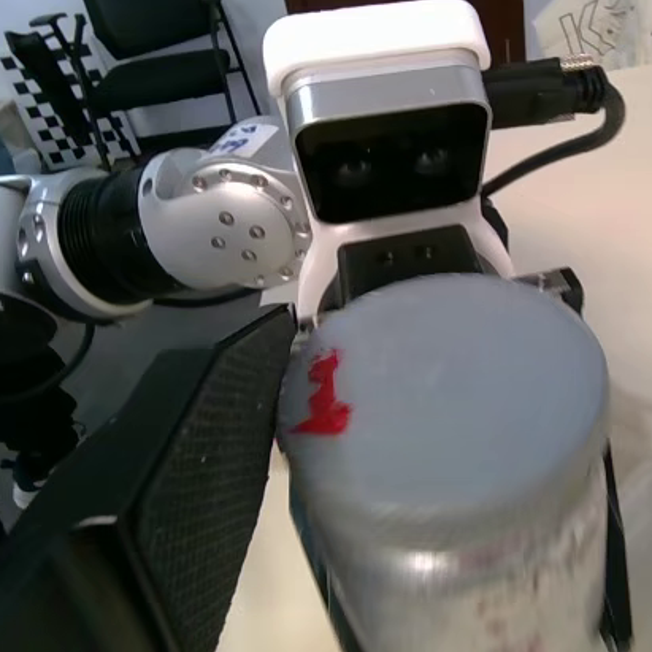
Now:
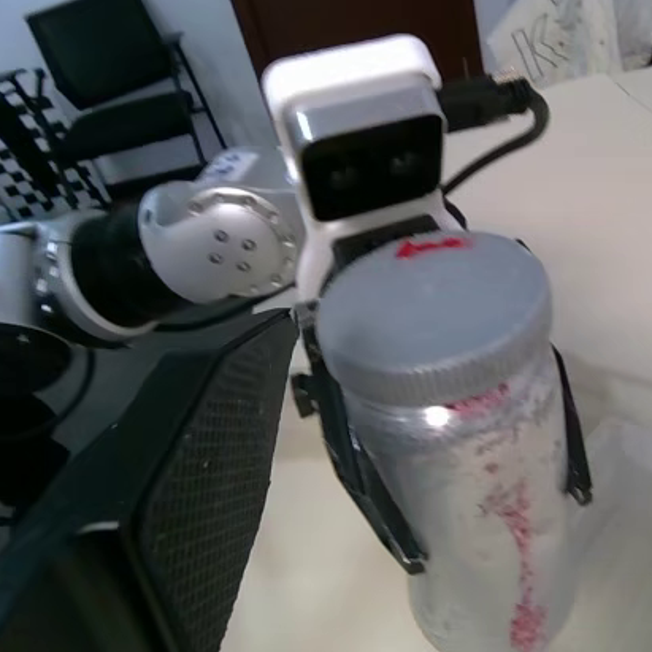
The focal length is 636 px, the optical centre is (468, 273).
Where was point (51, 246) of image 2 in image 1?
[39, 207]
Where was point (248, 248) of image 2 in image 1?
[255, 235]
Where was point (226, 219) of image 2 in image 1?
[232, 200]
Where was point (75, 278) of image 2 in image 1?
[60, 245]
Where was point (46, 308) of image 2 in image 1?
[27, 276]
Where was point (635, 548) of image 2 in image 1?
out of view
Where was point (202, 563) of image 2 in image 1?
on the gripper
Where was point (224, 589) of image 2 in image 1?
on the gripper
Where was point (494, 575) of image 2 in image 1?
out of view
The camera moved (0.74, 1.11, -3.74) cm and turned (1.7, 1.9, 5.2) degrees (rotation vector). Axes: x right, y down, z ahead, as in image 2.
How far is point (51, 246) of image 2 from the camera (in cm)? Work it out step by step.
In image 1: (39, 207)
Lens distortion: too large to triangulate
Depth by eye ~ 29.0 cm
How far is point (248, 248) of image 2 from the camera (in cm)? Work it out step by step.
In image 1: (255, 235)
Lens distortion: small
Corrected for the turn = (255, 235) rotated by (-1.7, -1.9, -5.2) degrees = (230, 274)
Disparity in y = 274 - 248 = 26 px
Pixels from centre = 274 - 273 = 1 px
Depth = (focal length * move down - pixels from centre * move ahead) / disparity = (636 * 1.11 - 1 * (-3.74)) / 26 = (705.96 - (-3.74)) / 26 = 709.7 / 26 = 27.3 cm
